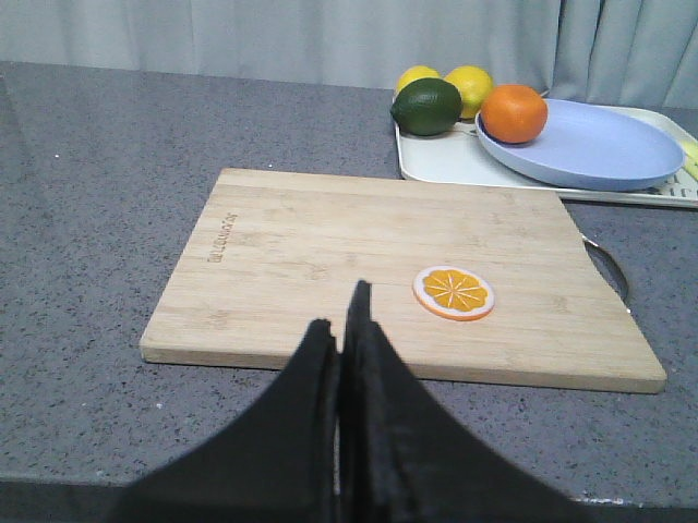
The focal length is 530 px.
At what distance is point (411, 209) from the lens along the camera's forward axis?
0.483 meters

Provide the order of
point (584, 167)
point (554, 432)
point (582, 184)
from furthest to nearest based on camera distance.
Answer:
point (584, 167)
point (582, 184)
point (554, 432)

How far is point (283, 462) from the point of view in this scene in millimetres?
65

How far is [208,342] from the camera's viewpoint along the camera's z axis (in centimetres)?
33.4

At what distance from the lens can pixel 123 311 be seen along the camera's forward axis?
14.78 inches

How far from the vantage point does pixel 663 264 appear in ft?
1.526

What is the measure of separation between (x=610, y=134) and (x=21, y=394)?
66.1cm

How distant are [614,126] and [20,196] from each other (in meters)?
0.661

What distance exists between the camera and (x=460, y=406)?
326 mm

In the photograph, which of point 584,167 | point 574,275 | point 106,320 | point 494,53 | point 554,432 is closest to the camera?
point 554,432

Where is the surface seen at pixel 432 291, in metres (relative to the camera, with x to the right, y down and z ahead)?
(0.059, 0.039, 0.383)

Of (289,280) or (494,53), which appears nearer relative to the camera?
(289,280)

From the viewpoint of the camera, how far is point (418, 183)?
0.525 m

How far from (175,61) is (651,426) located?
0.739 m

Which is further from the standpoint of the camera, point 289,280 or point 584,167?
point 584,167

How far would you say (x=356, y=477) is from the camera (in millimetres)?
89

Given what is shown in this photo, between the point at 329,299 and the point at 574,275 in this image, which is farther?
the point at 574,275

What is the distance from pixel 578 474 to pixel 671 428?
0.076 metres

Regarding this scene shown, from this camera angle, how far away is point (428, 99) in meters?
0.619

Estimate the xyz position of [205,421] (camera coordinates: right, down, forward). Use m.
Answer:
(-0.082, 0.105, 0.306)

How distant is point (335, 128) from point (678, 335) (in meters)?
0.434

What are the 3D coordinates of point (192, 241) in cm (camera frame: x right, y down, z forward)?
(-12.4, 0.3, 42.1)

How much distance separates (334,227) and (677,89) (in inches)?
25.70
